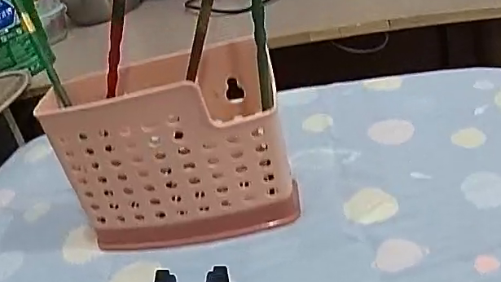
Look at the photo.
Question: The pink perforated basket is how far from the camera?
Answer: 394 millimetres

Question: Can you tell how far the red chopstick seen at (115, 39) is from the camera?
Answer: 354 millimetres

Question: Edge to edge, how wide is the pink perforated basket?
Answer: 182 millimetres

